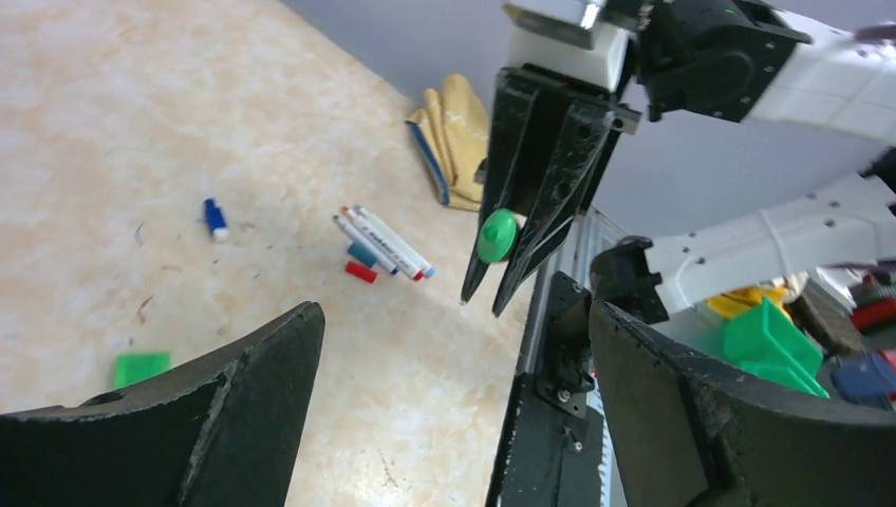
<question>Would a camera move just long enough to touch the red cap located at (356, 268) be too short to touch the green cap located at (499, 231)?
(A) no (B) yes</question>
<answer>A</answer>
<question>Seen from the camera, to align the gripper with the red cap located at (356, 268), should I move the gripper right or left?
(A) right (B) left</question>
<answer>B</answer>
